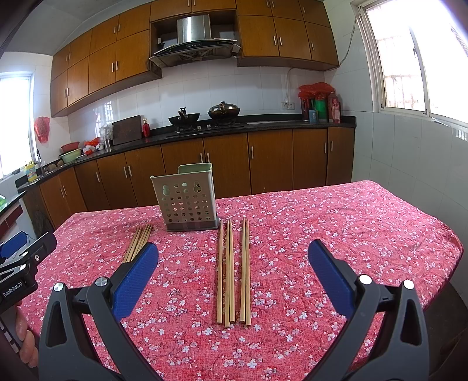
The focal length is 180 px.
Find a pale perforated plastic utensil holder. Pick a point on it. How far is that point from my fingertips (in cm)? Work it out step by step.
Where the fingertips would meet: at (235, 240), depth ≈ 12.9 cm
Pale perforated plastic utensil holder: at (186, 195), depth ≈ 38.3 cm
Ahead = object depth - fingertip depth = 38.3 - 12.9 = 25.4 cm
Right of the fingertips ≈ -10.4 cm
Down from the fingertips ≈ -2.7 cm
Straight-line distance = √(ahead² + right² + down²) = √(25.4² + (-10.4)² + (-2.7)²) = 27.6 cm
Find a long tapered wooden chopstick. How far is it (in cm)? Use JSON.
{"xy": [228, 262], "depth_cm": 30.8}
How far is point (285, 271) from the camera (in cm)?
27.8
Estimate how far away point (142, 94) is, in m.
1.767
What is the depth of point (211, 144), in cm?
151.8
